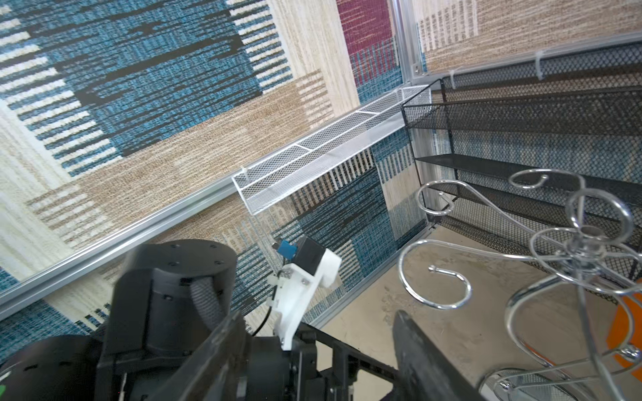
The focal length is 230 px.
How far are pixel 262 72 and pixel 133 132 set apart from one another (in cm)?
23.7

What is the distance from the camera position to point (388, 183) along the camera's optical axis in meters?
0.639

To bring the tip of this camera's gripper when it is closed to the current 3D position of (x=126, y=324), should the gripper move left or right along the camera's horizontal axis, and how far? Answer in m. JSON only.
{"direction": "left", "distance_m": 0.104}

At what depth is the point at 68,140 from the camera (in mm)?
328

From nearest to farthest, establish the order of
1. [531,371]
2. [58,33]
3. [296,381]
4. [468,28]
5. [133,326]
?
[133,326]
[296,381]
[58,33]
[531,371]
[468,28]

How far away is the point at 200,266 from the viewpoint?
0.482ft

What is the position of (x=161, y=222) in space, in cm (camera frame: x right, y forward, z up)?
(-27.0, 38.9, -3.9)

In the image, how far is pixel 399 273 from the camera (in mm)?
589

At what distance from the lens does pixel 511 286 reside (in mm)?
467

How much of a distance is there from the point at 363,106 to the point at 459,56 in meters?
0.212

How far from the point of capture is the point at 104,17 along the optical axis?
1.032 ft

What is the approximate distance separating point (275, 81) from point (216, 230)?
30.1cm

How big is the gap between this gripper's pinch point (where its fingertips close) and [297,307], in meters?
0.114

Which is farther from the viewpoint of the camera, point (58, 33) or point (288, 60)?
point (288, 60)

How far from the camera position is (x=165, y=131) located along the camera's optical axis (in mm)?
379

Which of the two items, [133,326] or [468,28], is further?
[468,28]

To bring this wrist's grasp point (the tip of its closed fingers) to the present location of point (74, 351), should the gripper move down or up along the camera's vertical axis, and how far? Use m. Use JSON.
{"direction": "down", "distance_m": 0.029}

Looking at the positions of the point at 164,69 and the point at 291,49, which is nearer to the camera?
the point at 164,69

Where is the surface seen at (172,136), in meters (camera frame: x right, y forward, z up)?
(-0.247, 0.385, 0.098)

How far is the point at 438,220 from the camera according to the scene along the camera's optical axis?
2.306ft

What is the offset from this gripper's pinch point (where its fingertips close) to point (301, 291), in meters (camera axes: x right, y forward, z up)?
(-0.014, 0.118, -0.032)

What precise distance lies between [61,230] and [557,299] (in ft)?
2.808

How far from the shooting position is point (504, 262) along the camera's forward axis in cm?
51.4

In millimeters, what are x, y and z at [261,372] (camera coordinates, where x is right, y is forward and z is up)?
(-42, 168, -122)

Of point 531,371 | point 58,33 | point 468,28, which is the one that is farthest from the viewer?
point 468,28

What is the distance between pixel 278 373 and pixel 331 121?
0.454 meters

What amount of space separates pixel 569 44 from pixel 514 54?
2.86 inches
